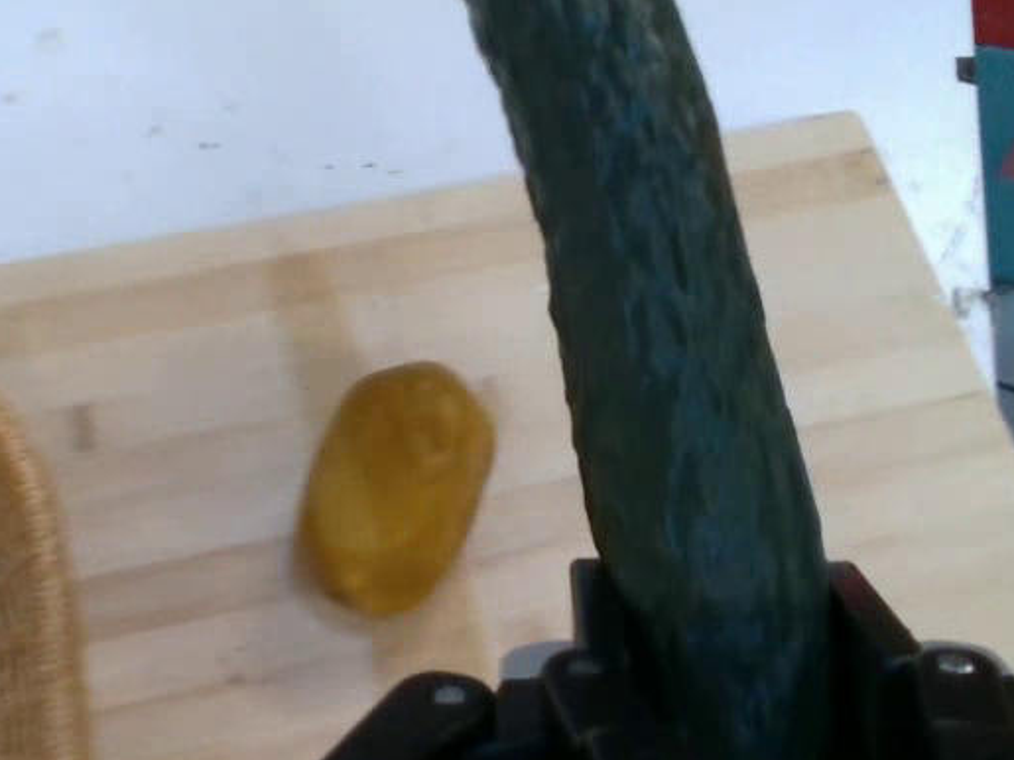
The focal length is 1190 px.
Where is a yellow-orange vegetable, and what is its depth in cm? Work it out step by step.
Position in the image: (404, 459)
Edge pixels: (350, 604), (440, 364)
Span in pixels = √((440 - 350)² + (604 - 364)²) = 256 px
Actual span ≈ 8.8 cm
Depth = focal length · actual span / span in pixels = 1190 · 8.8 / 256 = 40.9 cm
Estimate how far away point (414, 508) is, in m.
0.387
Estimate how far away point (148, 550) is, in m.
0.434
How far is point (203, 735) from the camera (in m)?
0.409
